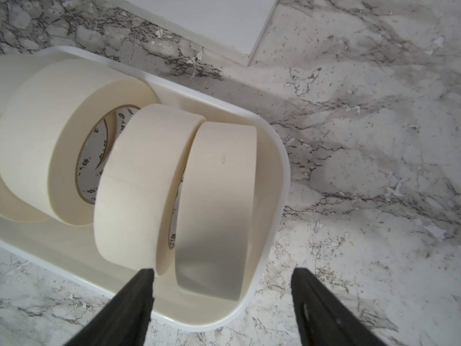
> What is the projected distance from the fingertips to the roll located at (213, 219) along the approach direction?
about 0.018 meters
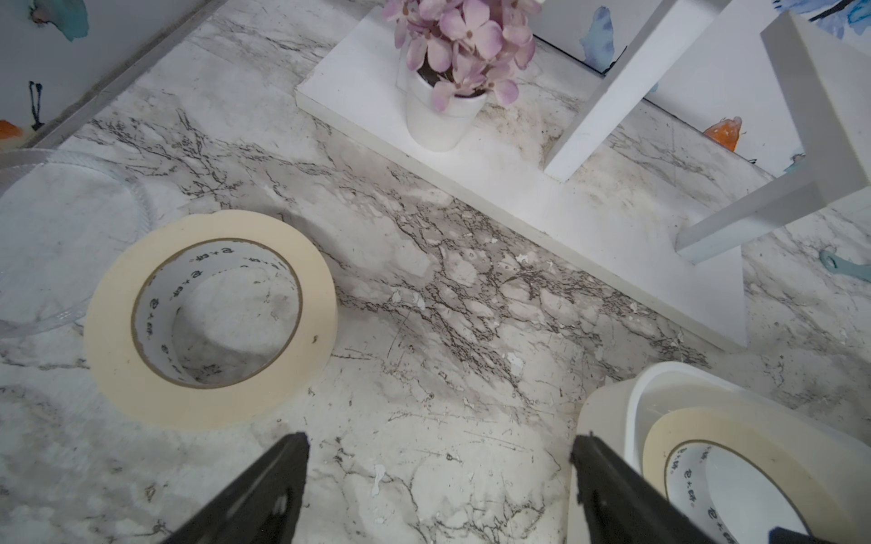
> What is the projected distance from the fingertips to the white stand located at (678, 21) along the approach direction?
about 0.162 meters
